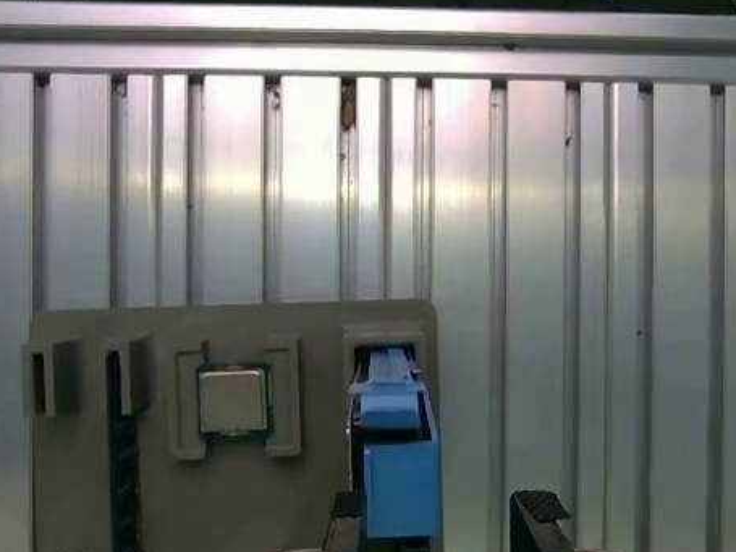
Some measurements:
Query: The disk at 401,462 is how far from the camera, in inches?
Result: 7.1 inches
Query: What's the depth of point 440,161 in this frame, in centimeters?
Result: 33.9 centimeters
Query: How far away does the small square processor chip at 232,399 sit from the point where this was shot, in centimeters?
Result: 32.0 centimeters
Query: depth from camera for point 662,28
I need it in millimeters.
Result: 333 millimeters
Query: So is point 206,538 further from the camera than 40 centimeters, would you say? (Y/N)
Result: N
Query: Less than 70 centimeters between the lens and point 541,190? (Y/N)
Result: Y
